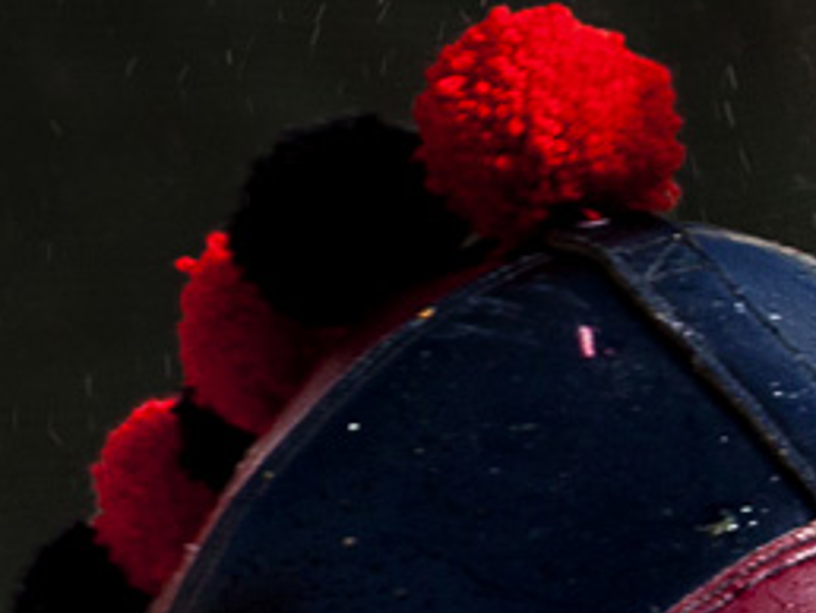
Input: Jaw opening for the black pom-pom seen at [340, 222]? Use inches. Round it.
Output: 2 inches
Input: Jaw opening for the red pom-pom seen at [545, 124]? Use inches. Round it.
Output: 3 inches
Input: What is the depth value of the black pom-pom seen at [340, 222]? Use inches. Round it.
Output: 46 inches
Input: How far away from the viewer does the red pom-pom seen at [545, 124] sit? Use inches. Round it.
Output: 45 inches
